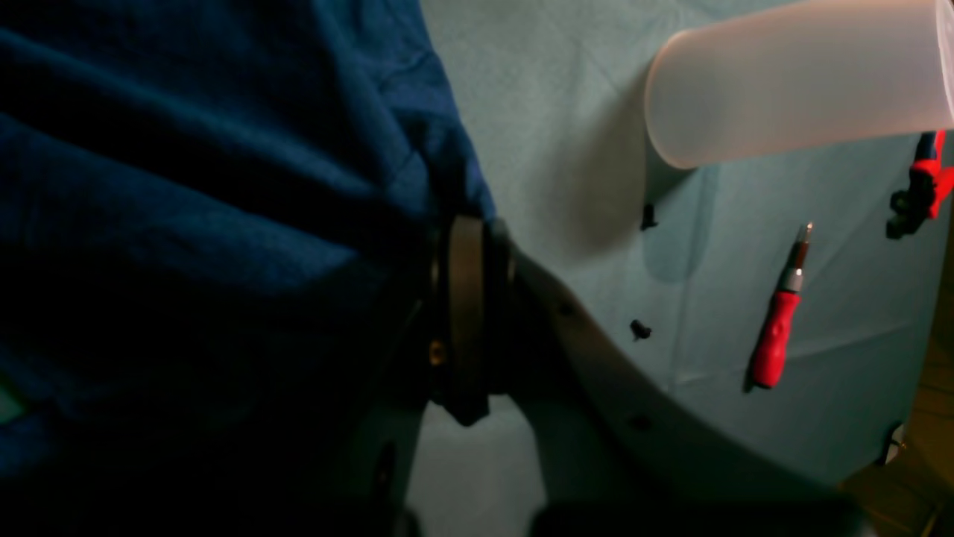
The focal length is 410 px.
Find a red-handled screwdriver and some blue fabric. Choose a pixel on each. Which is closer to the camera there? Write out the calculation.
Red-handled screwdriver: pixel (770, 351), depth ≈ 36.0 cm
Blue fabric: pixel (236, 154), depth ≈ 13.9 cm
Compare the depths: 13.9 < 36.0
Answer: blue fabric
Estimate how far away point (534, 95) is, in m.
0.21
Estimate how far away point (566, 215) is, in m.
0.24
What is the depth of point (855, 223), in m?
0.42
